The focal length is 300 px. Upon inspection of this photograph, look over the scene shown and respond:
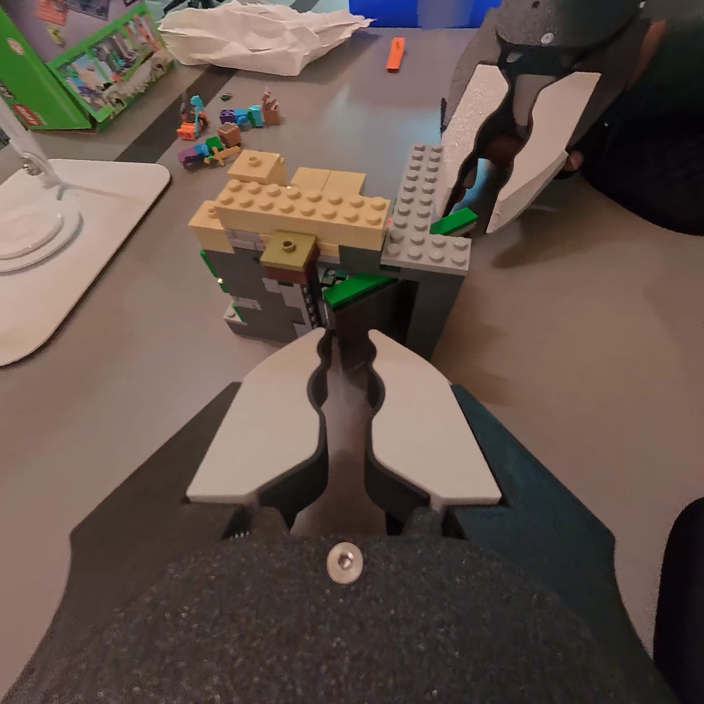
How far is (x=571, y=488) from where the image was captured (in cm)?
14.9

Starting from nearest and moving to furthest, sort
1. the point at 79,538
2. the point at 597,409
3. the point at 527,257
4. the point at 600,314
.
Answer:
1. the point at 79,538
2. the point at 597,409
3. the point at 600,314
4. the point at 527,257

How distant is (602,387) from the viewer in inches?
6.80

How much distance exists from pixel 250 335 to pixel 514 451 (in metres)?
0.166

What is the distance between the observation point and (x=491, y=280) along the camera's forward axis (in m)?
0.215

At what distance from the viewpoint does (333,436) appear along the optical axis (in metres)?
0.166

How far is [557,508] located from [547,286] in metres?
0.191

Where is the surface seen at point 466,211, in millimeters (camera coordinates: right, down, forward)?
(53, -65, 140)

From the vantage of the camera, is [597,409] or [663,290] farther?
[663,290]

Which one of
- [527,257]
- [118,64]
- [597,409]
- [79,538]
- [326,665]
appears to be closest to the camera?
[326,665]

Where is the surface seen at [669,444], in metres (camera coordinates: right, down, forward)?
(0.163, 0.047, 0.156)

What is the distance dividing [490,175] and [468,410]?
0.272m

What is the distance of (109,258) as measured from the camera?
0.785 feet

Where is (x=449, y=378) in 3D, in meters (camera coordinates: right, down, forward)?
(0.058, 0.015, 0.180)

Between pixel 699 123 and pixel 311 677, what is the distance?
445mm

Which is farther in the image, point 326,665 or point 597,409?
point 597,409

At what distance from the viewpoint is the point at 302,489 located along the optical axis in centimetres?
7.0

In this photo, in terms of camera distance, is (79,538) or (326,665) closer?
(326,665)

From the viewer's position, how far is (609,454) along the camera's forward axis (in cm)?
15.5

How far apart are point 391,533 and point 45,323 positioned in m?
0.262

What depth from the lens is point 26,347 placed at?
0.199 m

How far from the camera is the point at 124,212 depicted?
0.265 meters

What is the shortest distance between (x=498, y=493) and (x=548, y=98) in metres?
0.228
